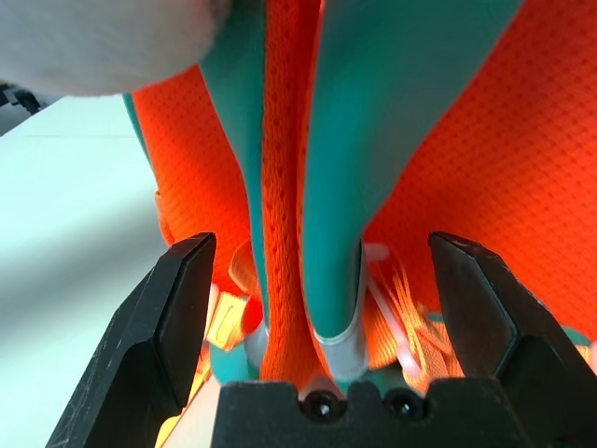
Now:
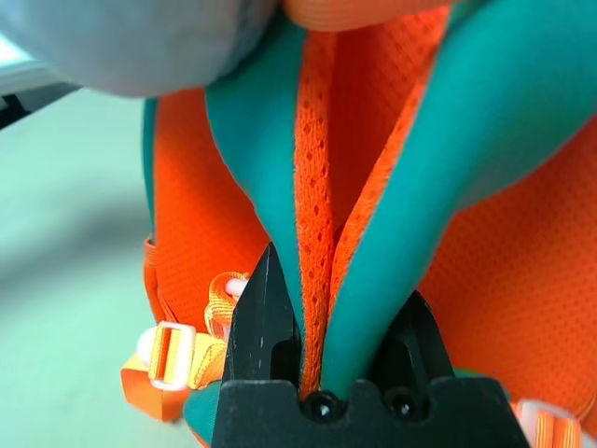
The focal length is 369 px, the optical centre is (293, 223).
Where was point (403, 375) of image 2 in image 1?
on the gripper
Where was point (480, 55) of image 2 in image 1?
out of view
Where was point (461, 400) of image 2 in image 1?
on the gripper
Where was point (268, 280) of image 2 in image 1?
on the gripper
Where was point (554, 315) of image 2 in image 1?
out of view
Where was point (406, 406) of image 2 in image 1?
on the gripper
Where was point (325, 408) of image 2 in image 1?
on the gripper
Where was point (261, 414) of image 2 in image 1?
on the gripper
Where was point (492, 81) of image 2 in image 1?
out of view
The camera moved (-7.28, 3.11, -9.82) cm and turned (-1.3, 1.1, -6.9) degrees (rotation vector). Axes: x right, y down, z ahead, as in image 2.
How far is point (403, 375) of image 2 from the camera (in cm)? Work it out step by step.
Match in image 1: it moves with the camera, so can't triangulate
Depth by eye ≈ 7.8 cm
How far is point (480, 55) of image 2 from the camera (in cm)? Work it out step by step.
Match in image 1: out of view, so can't triangulate
Depth by eye ≈ 6.5 cm
